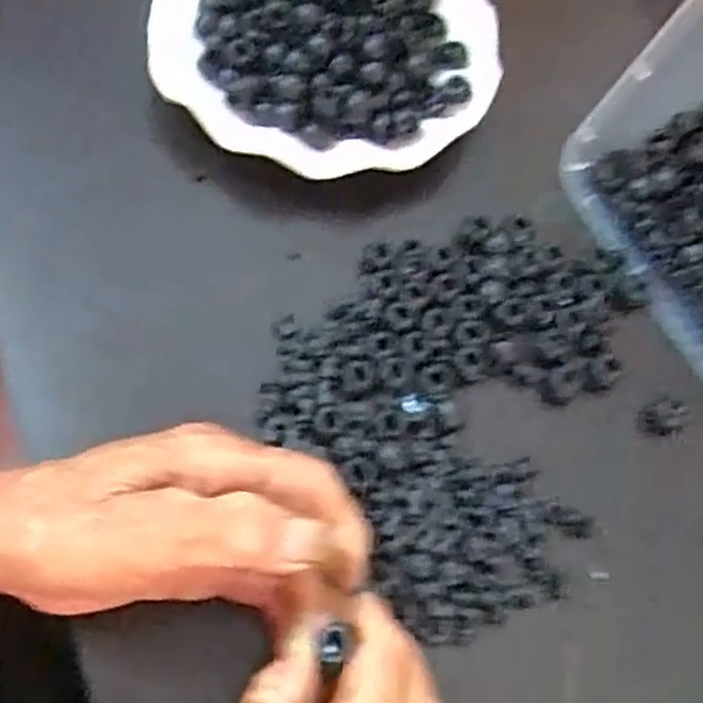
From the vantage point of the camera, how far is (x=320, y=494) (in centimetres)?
27.5

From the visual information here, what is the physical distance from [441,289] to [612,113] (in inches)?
4.88

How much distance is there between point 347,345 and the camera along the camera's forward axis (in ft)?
1.155

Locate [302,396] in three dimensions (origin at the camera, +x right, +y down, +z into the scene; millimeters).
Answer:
(-22, 18, 342)

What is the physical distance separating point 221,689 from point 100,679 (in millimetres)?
43

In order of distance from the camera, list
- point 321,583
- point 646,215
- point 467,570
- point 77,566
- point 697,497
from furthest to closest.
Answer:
1. point 646,215
2. point 697,497
3. point 467,570
4. point 321,583
5. point 77,566

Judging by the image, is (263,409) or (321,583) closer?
(321,583)

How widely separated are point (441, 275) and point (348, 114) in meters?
0.091

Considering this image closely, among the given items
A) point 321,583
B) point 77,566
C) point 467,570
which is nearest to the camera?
point 77,566

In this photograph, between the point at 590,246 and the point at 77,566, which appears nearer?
the point at 77,566

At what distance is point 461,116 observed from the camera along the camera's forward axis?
40.2 cm

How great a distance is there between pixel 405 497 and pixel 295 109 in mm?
188

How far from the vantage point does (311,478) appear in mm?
276

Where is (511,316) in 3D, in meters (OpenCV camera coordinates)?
(0.072, -0.018, 0.372)

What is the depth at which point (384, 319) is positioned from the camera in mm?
359

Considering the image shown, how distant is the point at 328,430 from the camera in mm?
334

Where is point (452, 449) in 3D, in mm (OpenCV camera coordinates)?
(41, 39, 343)

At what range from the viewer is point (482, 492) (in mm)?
339

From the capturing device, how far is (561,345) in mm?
371

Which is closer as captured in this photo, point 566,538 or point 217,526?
point 217,526

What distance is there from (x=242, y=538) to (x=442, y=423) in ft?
0.404

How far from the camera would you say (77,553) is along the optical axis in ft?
0.810

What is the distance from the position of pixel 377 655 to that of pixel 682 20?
0.279 metres
